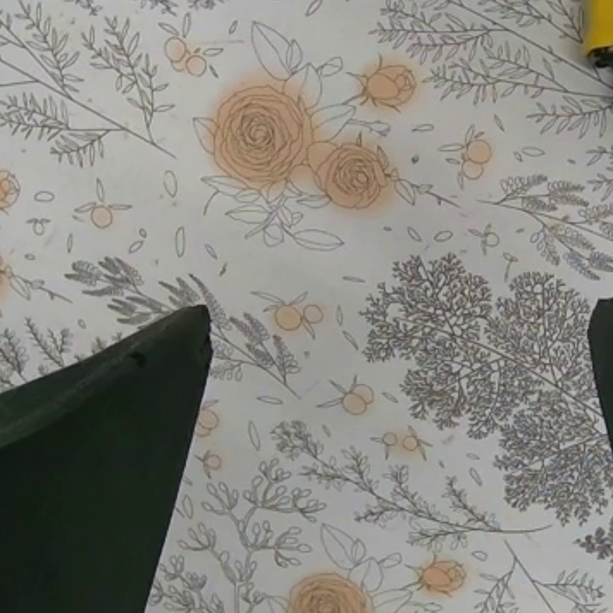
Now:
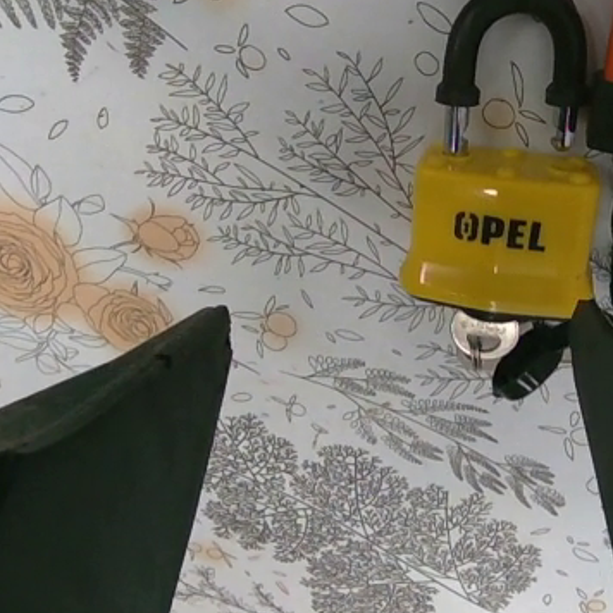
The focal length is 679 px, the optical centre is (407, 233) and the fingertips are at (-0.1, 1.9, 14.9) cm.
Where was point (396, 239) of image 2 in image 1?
[564, 56]
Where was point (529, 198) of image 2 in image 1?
out of view
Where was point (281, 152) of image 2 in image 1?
out of view
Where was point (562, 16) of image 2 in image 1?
out of view
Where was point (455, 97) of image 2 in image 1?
out of view
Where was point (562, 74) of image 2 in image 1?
out of view
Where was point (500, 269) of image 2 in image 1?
out of view
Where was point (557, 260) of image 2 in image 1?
out of view
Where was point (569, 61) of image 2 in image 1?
out of view
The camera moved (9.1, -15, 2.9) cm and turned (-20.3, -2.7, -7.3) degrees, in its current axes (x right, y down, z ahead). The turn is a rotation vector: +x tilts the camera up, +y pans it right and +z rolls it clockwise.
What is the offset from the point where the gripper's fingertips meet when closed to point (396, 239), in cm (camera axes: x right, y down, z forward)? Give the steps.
Same point in image 1: (564, 56)
Lens distortion: small
With the camera's turn undone = (564, 56) rotated by (20.3, 2.7, 7.3) degrees = (672, -215)
Shift in y = -215 − 239 = -454 px
Pixels from centre = -215 − 233 = -448 px
Depth = (focal length × move down − pixels from centre × move ahead) / shift = (679 × (-15) − (-448) × 2.9) / (-454) = (-10185 − (-1299.2)) / (-454) = -8885.8 / (-454) = 19.6 cm
Right of the camera = (x − centre x) × depth / focal length = (396 − 407) × 19.6 / 679 = -0.3 cm
Down from the camera = (y − centre y) × depth / focal length = (239 − 233) × 19.6 / 679 = 0.2 cm
Offset = (right, down, depth) − fingertips = (-0.3, 0.2, 19.6) − (-0.1, 1.9, 14.9) = (-0.2, -1.7, 4.7) cm
Between the fingers? no
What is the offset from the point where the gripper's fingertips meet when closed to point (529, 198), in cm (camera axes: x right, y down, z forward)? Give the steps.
Same point in image 1: out of view, so can't triangulate
Depth ≈ 15.6 cm
Right of the camera = (x − centre x) × depth / focal length = (529 − 407) × 15.6 / 679 = 2.8 cm
Down from the camera = (y − centre y) × depth / focal length = (198 − 233) × 15.6 / 679 = -0.8 cm
Offset = (right, down, depth) − fingertips = (2.8, -0.8, 15.6) − (-0.1, 1.9, 14.9) = (2.9, -2.7, 0.7) cm
Between the fingers? no
